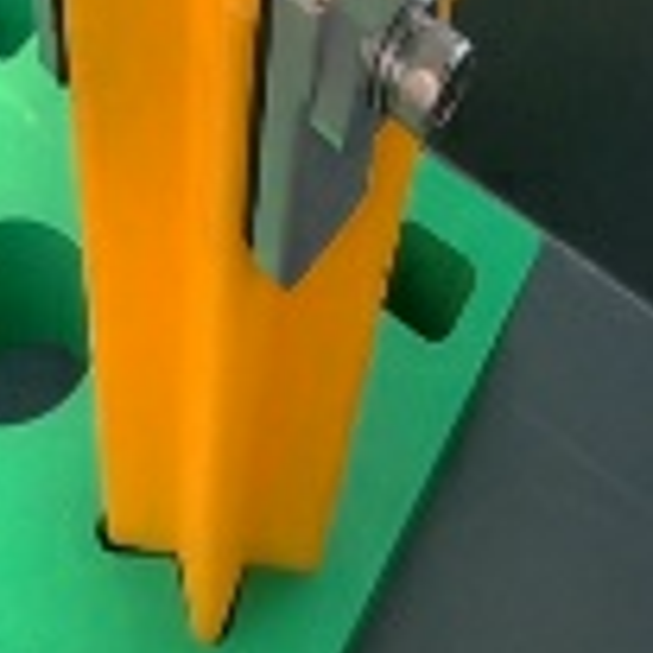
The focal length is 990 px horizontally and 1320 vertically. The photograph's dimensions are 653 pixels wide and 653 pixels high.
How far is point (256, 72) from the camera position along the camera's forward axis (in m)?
0.125

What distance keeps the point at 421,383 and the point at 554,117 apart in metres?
0.109

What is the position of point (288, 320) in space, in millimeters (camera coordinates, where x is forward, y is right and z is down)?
(165, -7, -1)

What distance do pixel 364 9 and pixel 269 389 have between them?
0.247 ft

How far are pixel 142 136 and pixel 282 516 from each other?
78 mm

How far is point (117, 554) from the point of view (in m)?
0.239

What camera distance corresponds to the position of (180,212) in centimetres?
15.6

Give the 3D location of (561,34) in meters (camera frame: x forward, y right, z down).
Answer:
(0.331, 0.072, -0.069)

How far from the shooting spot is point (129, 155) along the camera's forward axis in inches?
5.87

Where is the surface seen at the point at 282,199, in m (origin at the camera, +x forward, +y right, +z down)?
(0.128, -0.006, -0.012)

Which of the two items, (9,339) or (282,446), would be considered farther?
(9,339)

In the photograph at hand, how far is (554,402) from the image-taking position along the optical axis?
13.30 inches

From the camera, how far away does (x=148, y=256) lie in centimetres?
16.2

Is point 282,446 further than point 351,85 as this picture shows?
Yes

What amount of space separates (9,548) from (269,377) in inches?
3.85

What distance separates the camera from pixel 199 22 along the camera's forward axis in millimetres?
132

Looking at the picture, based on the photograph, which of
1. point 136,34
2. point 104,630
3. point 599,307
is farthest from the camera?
point 599,307

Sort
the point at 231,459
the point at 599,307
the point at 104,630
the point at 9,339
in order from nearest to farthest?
1. the point at 231,459
2. the point at 104,630
3. the point at 9,339
4. the point at 599,307

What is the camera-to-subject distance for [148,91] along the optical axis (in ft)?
0.466

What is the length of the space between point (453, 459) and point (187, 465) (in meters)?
0.149

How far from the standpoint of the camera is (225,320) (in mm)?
157

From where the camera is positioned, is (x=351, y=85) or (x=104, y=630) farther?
(x=104, y=630)

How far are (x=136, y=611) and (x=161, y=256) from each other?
0.096 meters
